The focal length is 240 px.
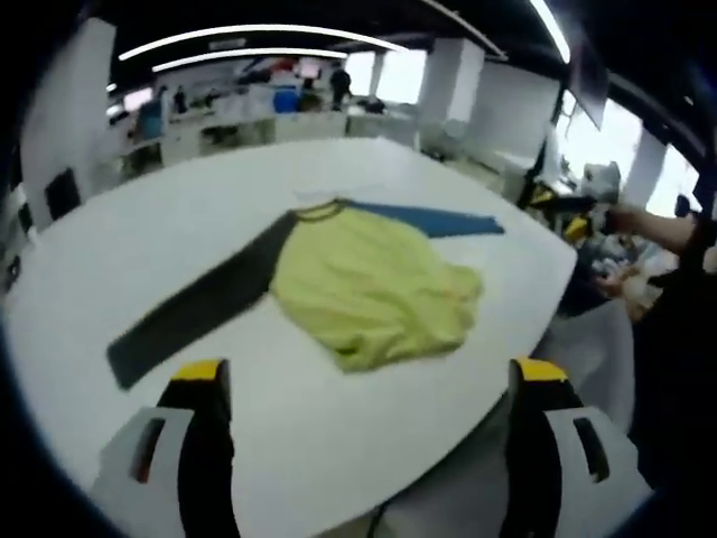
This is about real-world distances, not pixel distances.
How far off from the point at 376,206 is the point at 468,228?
0.785ft

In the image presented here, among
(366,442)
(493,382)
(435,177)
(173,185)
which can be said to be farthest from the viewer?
(435,177)

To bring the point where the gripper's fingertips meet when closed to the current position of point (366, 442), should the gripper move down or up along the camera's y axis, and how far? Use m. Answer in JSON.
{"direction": "down", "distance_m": 0.136}

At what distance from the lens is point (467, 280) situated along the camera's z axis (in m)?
0.408

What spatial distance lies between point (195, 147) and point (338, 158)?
5.852 ft

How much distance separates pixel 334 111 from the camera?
2.226 meters

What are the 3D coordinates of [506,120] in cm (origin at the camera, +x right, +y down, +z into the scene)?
(282.2, -289.3, 357.4)

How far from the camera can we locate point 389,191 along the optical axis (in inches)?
26.08

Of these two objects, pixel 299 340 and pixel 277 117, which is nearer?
pixel 299 340

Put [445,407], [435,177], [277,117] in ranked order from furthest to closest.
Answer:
1. [277,117]
2. [435,177]
3. [445,407]

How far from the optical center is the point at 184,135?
4.669 ft

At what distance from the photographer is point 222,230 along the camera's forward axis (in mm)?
419

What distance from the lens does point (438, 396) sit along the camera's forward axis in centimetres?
24.7

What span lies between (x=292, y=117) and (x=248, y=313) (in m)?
2.334

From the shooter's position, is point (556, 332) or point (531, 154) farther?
point (531, 154)

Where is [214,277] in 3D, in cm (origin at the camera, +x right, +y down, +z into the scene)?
(-23.7, 2.2, 31.5)

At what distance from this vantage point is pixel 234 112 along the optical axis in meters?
1.656

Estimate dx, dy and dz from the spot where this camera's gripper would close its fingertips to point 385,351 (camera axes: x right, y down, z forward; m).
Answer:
(0.025, 0.056, 0.149)

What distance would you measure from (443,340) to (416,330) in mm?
39

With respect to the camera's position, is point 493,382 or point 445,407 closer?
point 445,407

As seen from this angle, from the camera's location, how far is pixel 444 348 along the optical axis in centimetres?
29.2

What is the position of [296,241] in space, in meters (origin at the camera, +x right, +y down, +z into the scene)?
(-0.130, -0.040, 0.421)

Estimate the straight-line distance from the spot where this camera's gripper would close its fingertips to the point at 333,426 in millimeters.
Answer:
150

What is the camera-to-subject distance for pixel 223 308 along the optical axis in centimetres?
28.5

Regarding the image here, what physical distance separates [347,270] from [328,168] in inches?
19.54

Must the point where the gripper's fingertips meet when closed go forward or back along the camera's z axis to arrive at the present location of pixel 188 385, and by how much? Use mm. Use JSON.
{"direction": "back", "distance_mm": 57}

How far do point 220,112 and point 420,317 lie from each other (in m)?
2.397
